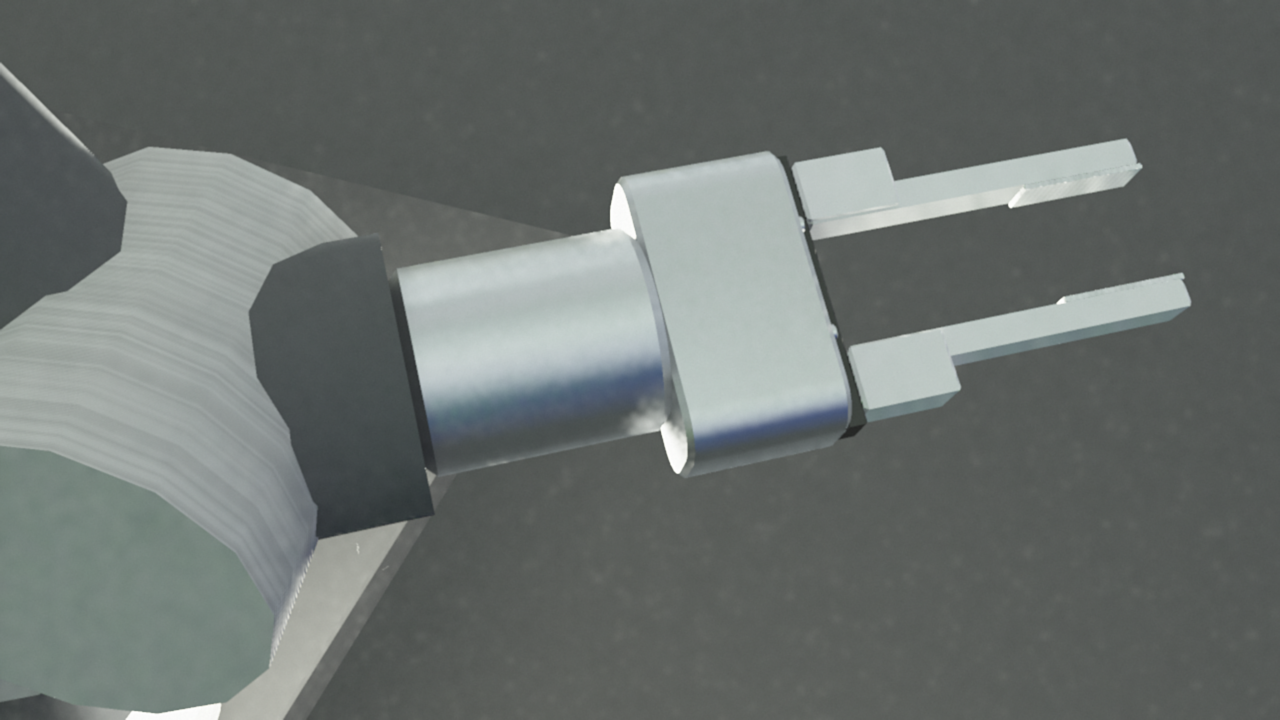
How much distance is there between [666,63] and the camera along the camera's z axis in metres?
2.966

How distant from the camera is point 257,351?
0.338m

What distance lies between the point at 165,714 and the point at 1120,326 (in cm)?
50.2

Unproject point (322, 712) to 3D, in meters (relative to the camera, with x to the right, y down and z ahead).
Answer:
(-0.414, 0.459, 1.754)

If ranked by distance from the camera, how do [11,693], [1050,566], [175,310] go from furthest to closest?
1. [1050,566]
2. [11,693]
3. [175,310]

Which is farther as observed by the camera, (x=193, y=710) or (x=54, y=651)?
(x=193, y=710)

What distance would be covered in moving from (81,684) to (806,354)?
0.701 feet

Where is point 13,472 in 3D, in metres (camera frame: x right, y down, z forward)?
(-0.139, 0.025, 0.299)

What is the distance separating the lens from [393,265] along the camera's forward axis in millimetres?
992

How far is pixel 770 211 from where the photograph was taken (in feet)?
1.271

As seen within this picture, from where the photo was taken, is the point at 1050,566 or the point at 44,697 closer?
the point at 44,697

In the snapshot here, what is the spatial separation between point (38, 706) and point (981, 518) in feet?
5.284

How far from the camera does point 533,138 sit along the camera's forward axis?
2737 mm

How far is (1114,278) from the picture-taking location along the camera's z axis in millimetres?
2459

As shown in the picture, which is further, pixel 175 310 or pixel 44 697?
pixel 44 697

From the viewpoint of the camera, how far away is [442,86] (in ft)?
9.420

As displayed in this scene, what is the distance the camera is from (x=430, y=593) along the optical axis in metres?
1.898

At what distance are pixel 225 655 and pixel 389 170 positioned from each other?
237.8 centimetres

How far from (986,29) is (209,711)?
2.796m

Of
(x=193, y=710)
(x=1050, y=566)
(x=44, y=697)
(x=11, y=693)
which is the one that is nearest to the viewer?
(x=11, y=693)

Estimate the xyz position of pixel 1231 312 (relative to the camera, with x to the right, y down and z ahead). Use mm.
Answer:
(1053, -85, 2398)

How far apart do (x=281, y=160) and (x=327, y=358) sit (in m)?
2.433

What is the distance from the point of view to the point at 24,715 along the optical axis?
2.085 ft
